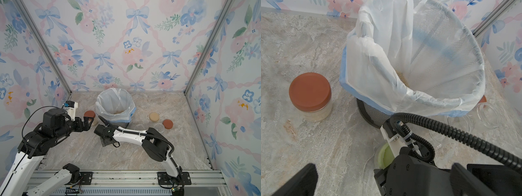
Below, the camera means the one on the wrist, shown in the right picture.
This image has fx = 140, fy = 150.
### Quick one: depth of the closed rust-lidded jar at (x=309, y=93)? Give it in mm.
roughly 303 millimetres

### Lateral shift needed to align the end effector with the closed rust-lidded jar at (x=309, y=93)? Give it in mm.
159 millimetres left

